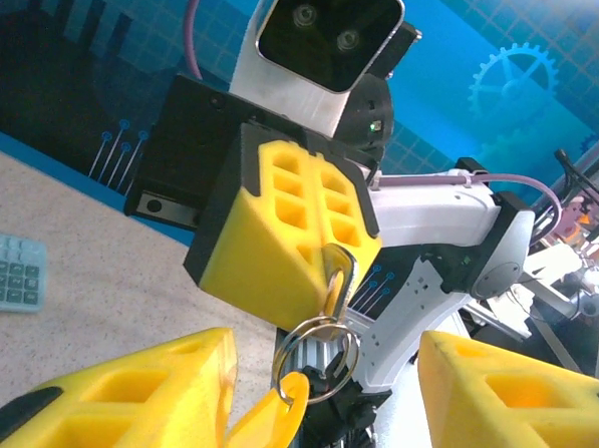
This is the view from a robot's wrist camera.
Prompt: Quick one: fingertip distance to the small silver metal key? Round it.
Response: 0.02 metres

